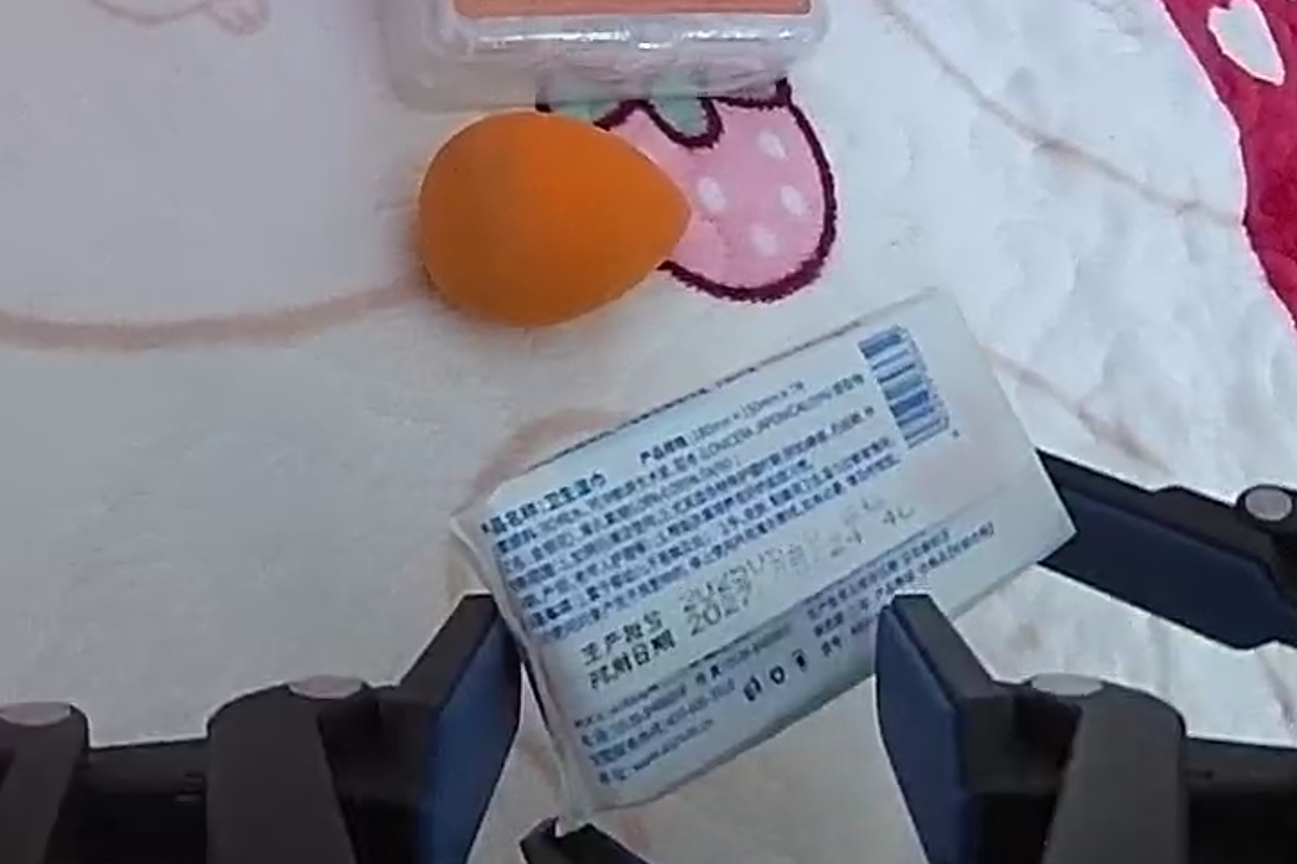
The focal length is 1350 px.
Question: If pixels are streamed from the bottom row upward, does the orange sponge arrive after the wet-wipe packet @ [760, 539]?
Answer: yes

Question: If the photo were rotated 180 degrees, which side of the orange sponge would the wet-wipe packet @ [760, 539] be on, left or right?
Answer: left

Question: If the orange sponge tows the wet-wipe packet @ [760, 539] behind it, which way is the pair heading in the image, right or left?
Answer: left

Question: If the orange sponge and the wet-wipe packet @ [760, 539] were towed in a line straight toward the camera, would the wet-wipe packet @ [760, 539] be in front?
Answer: yes

